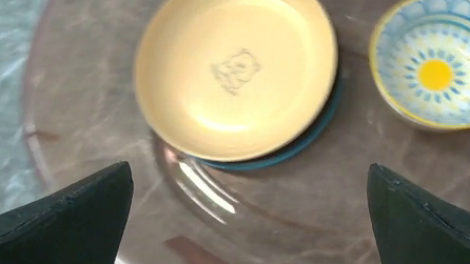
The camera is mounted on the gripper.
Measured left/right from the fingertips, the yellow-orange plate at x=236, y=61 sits 0.023 m to the left.
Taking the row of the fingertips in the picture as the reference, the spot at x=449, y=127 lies above it.
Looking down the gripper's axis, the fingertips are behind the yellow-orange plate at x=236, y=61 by 0.237 m.
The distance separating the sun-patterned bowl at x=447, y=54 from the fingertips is 0.306 m.
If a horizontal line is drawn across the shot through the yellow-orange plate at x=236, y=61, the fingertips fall below it.
